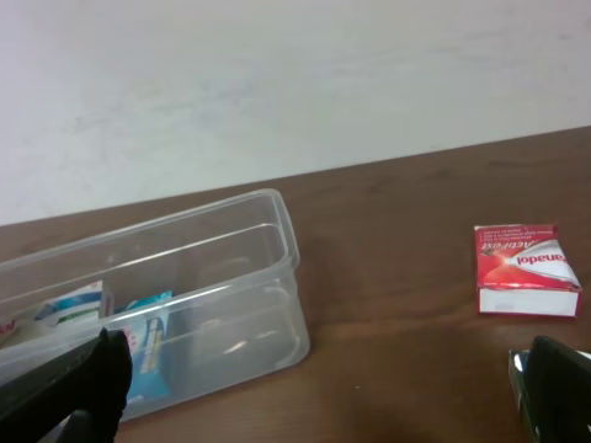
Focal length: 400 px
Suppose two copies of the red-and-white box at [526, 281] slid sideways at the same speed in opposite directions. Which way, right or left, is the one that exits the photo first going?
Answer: right
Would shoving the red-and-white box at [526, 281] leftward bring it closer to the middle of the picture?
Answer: yes
